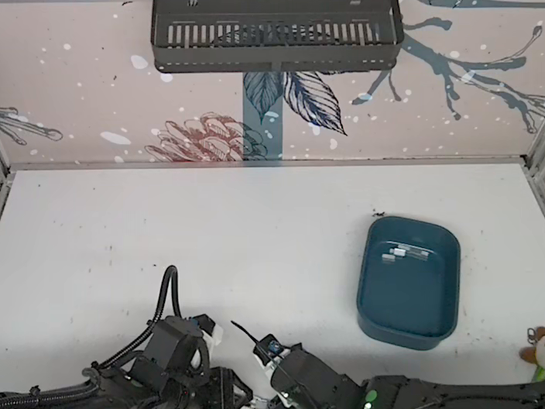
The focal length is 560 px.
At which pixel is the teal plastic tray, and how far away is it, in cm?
(409, 273), 104.8 cm
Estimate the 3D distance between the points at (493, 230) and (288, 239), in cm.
41.1
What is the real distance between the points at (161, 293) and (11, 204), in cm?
58.3
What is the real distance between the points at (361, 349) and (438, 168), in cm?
50.8
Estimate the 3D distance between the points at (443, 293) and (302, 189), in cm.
35.6
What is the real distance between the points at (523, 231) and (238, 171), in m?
0.596
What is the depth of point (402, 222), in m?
1.056
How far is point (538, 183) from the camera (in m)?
1.265
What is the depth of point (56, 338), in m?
0.974
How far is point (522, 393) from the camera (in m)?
0.515
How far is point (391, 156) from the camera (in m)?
1.278
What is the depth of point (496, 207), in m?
1.155
